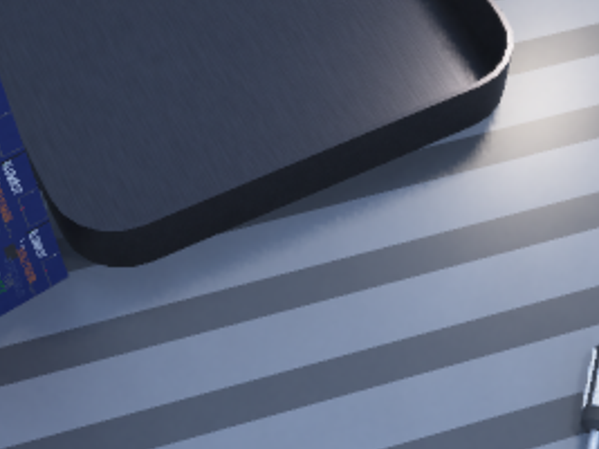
I need the depth offset of the tray near column 203, row 5 relative to the screwdriver near column 597, row 425, please. Report lengths in m.
From the camera, the tray near column 203, row 5 is more distant than the screwdriver near column 597, row 425 by 0.144 m.
Any idea how far the spot at column 128, row 23 is from the screwdriver near column 597, row 425? Report lengths in m.
Measured in 3D, the distance from the spot at column 128, row 23 to the screwdriver near column 597, row 425 is 0.332 m.
Depth estimate for the spot at column 382, row 275, please. Report lengths in m.
Relative to the camera, the spot at column 382, row 275 sits at a depth of 0.643 m.
